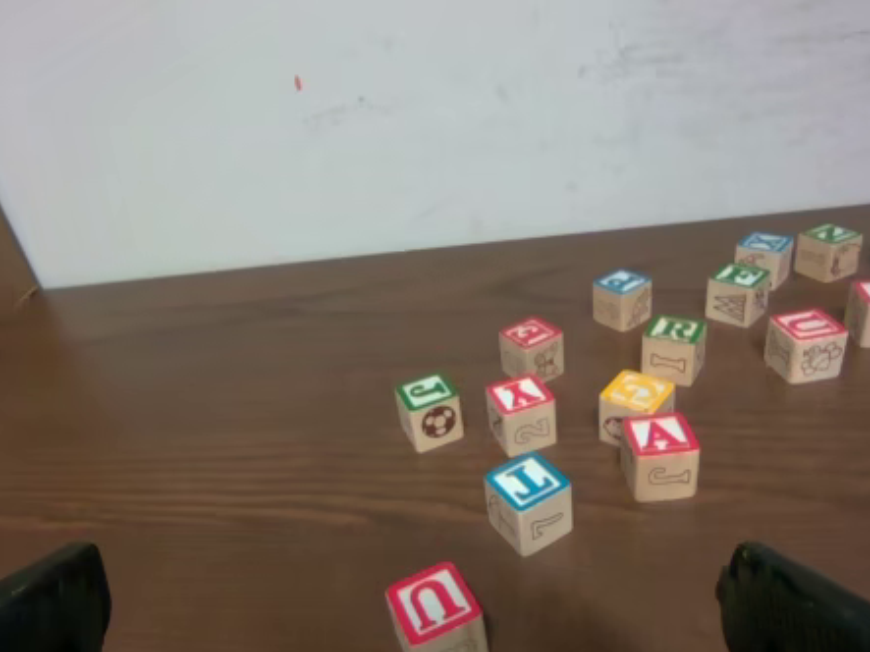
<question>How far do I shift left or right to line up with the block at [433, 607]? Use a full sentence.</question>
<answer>Centering the tool tip on the block at [433, 607] calls for a sideways translation of 10 millimeters to the right.</answer>
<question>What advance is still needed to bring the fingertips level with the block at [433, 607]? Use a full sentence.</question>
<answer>The block at [433, 607] lies ahead of the gripper tips, along the gripper axis, by 107 millimeters.</answer>
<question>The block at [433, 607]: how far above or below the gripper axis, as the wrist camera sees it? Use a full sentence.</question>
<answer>According to the wrist camera, the block at [433, 607] sits relative to the claw's center line at 124 millimeters down.</answer>
